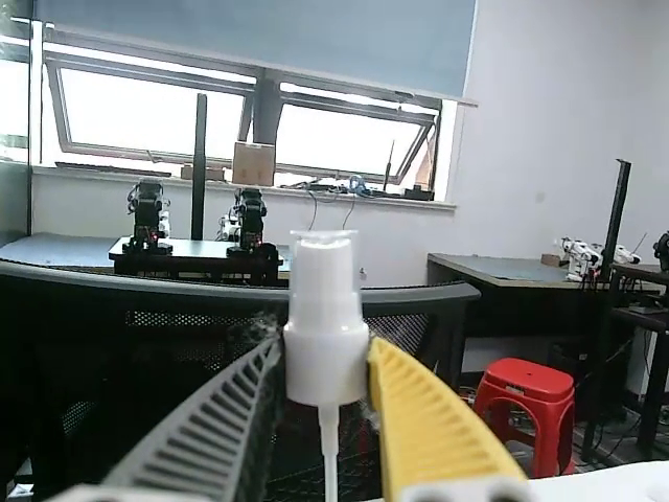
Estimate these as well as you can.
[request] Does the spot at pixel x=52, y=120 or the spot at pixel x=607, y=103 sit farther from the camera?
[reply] It's the spot at pixel x=607, y=103.
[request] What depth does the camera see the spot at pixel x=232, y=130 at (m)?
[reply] The spot at pixel x=232, y=130 sits about 1.91 m away.
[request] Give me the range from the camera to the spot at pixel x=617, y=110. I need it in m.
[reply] I'd estimate 2.23 m.
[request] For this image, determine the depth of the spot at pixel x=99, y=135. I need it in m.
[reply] 1.83 m or so.
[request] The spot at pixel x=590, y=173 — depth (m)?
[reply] It's 2.26 m away.
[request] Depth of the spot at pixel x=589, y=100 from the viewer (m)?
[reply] Around 2.20 m.
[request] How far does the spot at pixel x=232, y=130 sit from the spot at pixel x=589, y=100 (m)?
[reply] Roughly 1.63 m.
